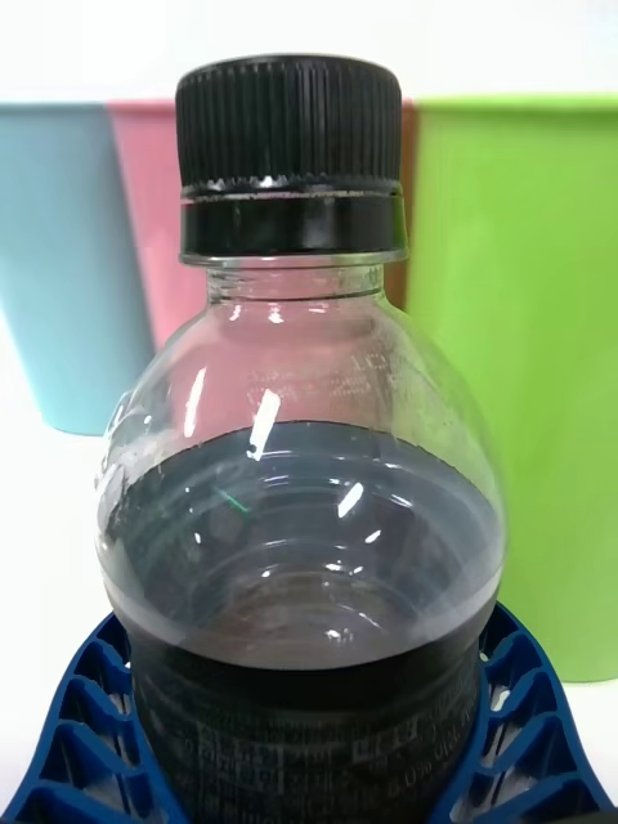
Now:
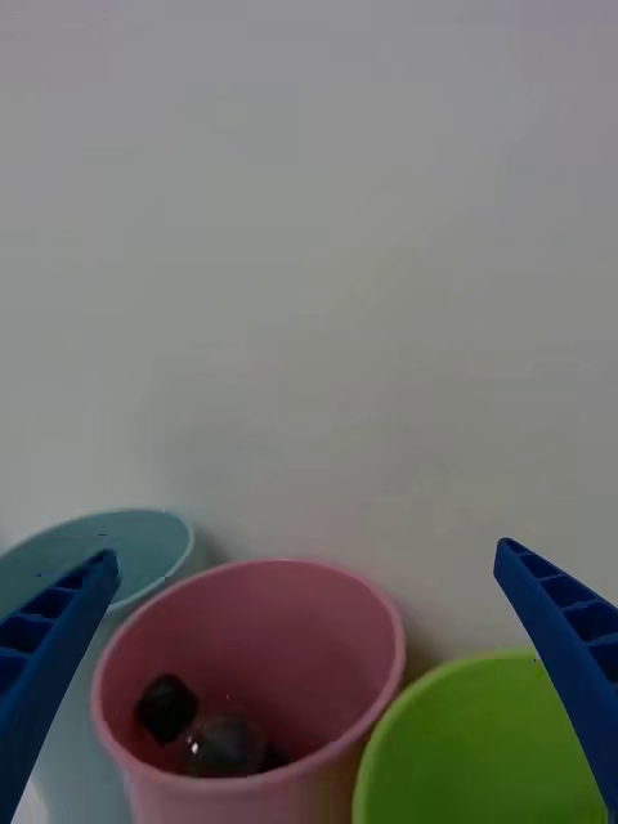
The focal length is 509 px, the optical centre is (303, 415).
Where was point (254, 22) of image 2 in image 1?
out of view
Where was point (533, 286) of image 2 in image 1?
out of view
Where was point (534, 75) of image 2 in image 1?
out of view
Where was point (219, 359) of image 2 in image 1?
out of view
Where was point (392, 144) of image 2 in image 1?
out of view
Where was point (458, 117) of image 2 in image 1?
out of view
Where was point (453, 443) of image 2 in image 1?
out of view
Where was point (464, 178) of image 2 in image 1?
out of view
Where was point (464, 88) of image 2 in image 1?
out of view
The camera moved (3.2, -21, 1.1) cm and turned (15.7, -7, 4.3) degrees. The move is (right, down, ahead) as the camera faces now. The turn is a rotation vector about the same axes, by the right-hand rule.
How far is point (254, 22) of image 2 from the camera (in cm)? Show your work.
Match in image 1: out of view, so can't triangulate
Depth by eye ≈ 27.2 cm
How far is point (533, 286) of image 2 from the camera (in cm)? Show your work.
Match in image 1: out of view, so can't triangulate
Depth by eye ≈ 22.4 cm
